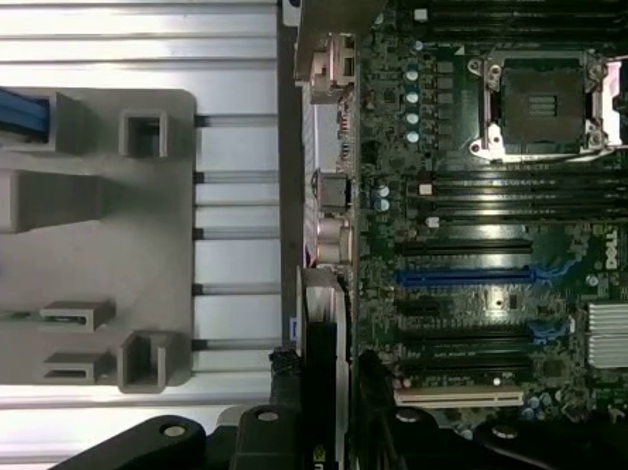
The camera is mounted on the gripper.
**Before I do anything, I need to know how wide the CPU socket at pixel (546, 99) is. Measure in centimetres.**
Maybe 8.8 cm.

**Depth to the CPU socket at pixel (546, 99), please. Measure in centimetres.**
I'd estimate 37.7 cm.

